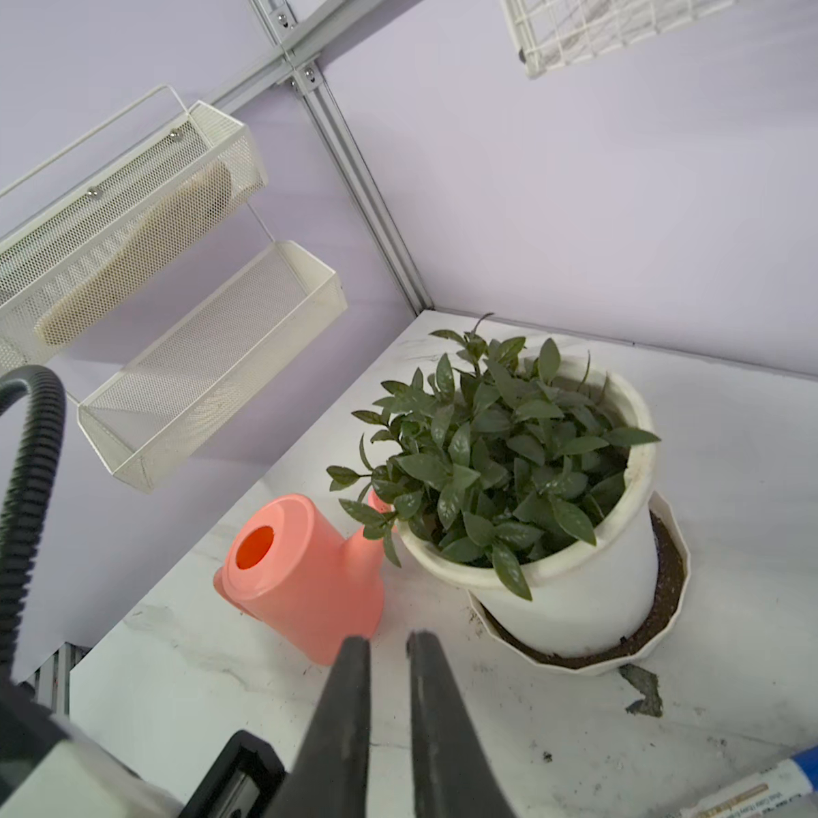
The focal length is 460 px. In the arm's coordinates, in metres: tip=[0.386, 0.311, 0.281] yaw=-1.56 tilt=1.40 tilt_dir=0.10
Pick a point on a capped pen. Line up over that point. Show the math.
Capped pen: at (780, 783)
Going straight down, the gripper lands: below the picture
Offset right in the picture ~ 0.087 m
Offset up in the picture ~ 0.025 m
Picture right, in the arm's axes = (cos(yaw), sin(yaw)) = (cos(-1.56), sin(-1.56)) = (0.011, -1.000)
Picture up, in the arm's axes = (-sin(yaw), cos(yaw)) = (1.000, 0.011)
Move = offset right * picture right + offset up * picture up = 0.087 * (0.011, -1.000) + 0.025 * (1.000, 0.011) = (0.026, -0.087) m
Goal = tip + move = (0.386, 0.311) + (0.026, -0.087) = (0.412, 0.224) m
Length of the move = sqrt(0.026**2 + (-0.087)**2) = 0.091 m
Already lined up (within 0.02 m)? 0.091 >= 0.02, so no
